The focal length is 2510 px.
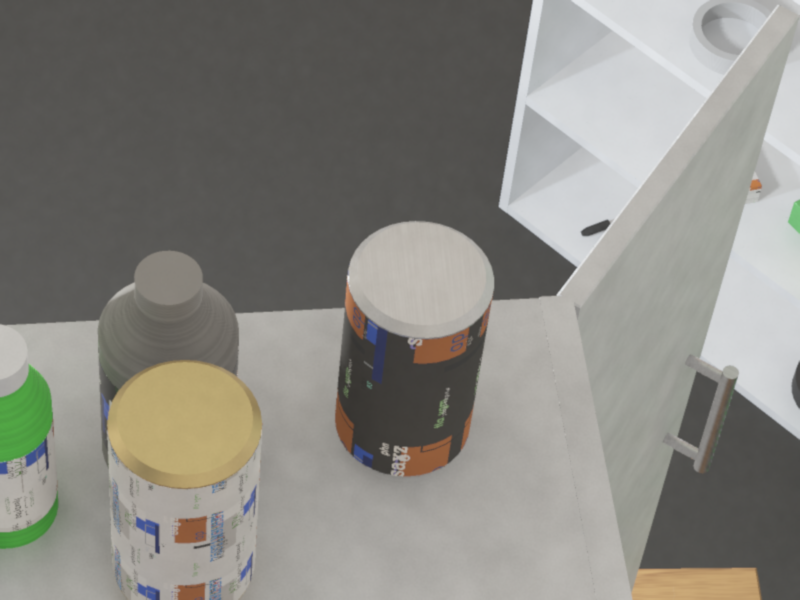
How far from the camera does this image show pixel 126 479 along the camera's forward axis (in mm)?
1065

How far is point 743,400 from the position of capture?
2898 mm

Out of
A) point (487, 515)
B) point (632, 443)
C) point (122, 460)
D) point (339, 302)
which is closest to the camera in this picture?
point (122, 460)

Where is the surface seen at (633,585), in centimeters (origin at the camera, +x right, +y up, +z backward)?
(17.8, -21.8, -191.3)

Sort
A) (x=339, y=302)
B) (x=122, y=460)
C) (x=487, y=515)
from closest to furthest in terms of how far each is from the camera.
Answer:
1. (x=122, y=460)
2. (x=487, y=515)
3. (x=339, y=302)

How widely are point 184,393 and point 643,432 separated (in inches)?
23.65

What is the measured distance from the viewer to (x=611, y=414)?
149.2cm

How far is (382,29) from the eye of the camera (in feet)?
10.518

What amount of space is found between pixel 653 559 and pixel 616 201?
497 millimetres

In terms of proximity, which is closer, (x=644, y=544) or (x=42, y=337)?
(x=42, y=337)

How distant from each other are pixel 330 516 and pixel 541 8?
1633 mm

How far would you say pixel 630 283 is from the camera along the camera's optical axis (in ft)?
4.446

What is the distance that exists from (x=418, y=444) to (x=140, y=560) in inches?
5.86

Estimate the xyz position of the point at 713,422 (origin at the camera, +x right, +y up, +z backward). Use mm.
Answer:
(207, -81, -1657)

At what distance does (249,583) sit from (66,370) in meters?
0.151

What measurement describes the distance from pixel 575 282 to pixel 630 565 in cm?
60.8

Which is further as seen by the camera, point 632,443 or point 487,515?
point 632,443

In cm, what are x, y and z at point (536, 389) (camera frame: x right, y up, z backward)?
(6.8, -4.4, -124.1)

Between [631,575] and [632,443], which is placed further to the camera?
[631,575]

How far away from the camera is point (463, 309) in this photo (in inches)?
43.88

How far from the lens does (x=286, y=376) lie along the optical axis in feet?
4.051

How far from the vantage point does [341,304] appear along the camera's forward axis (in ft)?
9.639

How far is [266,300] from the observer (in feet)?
9.624
